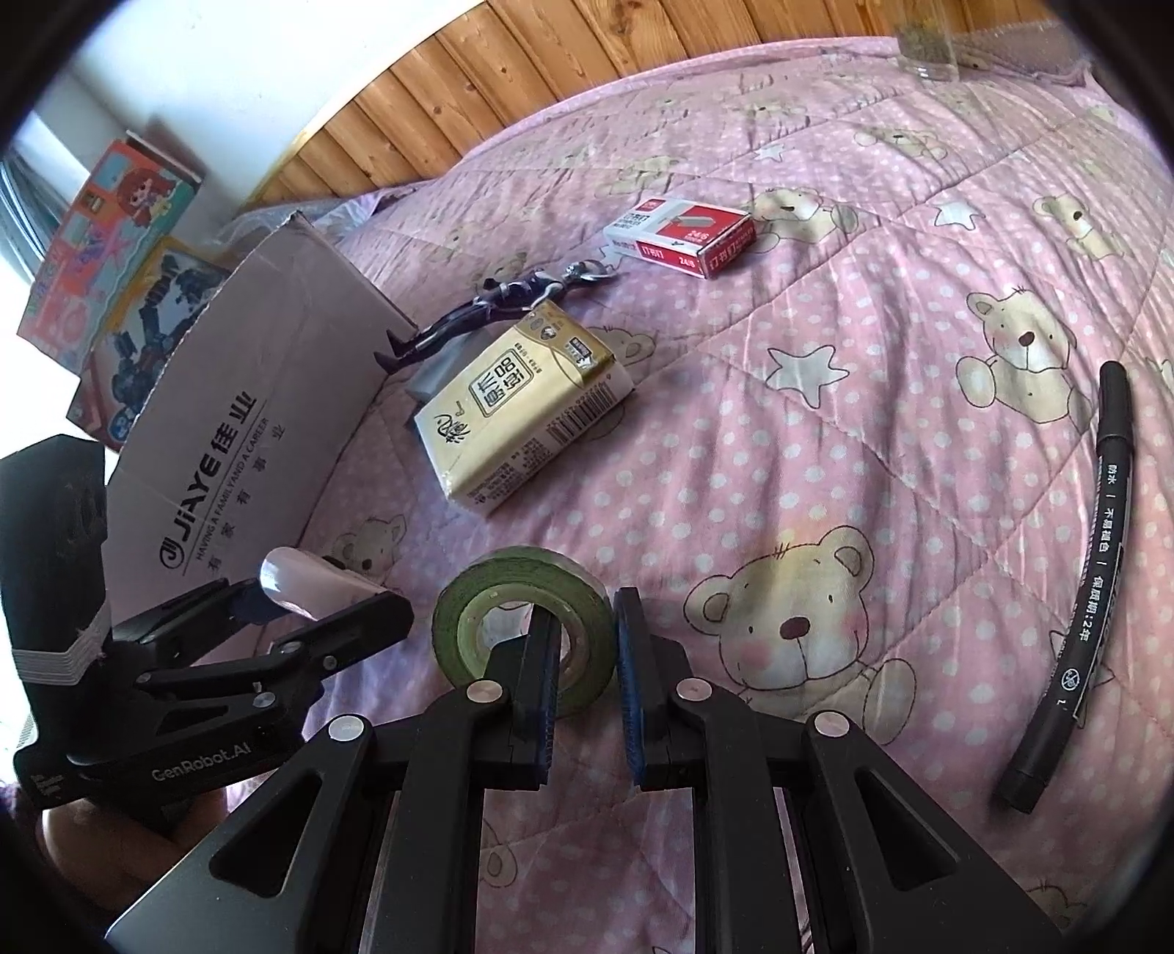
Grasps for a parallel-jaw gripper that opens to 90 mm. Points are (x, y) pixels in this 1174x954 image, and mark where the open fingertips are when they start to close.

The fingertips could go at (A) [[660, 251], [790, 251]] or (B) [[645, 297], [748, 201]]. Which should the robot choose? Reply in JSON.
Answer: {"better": "B", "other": "finger_hits_object"}

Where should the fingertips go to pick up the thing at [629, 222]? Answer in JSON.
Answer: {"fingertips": [[615, 282], [722, 198]]}

